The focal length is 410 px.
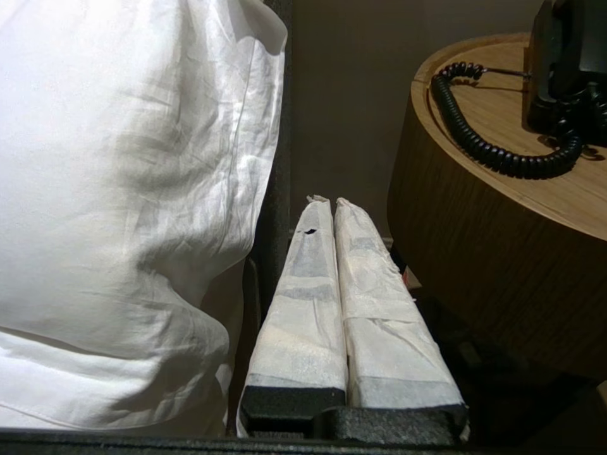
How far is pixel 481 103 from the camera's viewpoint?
42.7 centimetres

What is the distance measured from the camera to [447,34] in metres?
0.646

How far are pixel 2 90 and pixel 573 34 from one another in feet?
1.528

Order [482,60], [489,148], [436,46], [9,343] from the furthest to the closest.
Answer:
[436,46], [482,60], [489,148], [9,343]

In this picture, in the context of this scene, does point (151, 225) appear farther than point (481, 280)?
No

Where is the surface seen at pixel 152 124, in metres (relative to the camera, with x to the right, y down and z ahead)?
(-0.101, -0.069, 0.273)

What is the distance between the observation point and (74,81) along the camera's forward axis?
267mm

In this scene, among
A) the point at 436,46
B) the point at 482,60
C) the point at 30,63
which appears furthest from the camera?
the point at 436,46

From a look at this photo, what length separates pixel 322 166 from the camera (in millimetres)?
851

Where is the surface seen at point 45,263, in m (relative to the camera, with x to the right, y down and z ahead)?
(-0.140, 0.019, 0.218)

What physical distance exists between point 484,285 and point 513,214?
0.082m

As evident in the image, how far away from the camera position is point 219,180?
1.104 ft

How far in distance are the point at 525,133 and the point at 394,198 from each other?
14.5cm

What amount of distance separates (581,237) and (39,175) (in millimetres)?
354

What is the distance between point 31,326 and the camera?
223 millimetres

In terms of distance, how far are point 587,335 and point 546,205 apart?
11.8 centimetres

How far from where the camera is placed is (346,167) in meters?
0.847

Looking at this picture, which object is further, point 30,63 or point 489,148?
point 489,148

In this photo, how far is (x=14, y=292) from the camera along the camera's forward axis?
21.7cm

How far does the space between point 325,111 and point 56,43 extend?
1.730 ft

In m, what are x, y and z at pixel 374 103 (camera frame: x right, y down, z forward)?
(0.125, -0.222, 0.738)

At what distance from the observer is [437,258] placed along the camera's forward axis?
0.407 metres

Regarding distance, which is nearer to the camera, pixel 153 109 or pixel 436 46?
pixel 153 109
